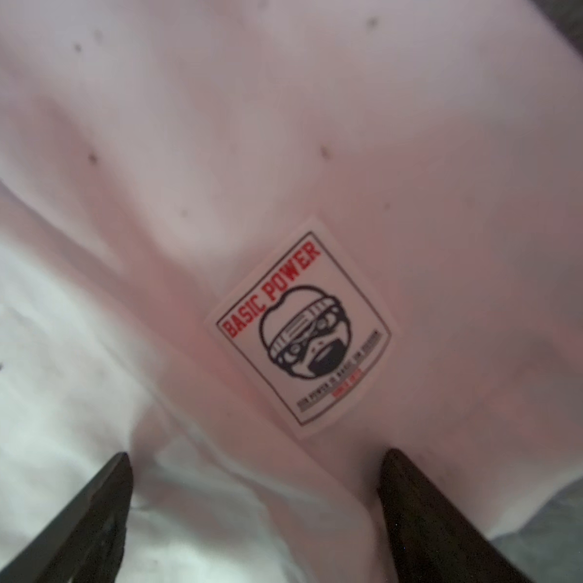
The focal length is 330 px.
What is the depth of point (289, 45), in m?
0.09
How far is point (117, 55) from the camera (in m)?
0.09
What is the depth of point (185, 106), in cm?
8.7
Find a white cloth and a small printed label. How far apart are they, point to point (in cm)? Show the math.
White cloth: at (55, 166), depth ≈ 8.6 cm
Small printed label: at (301, 320), depth ≈ 9.4 cm
Gap across the image ≈ 7.7 cm
Depth gap = 9.4 - 8.6 = 0.8 cm
Total distance = √(gap across the image² + depth gap²) = √(7.7² + 0.8²) = 7.7 cm
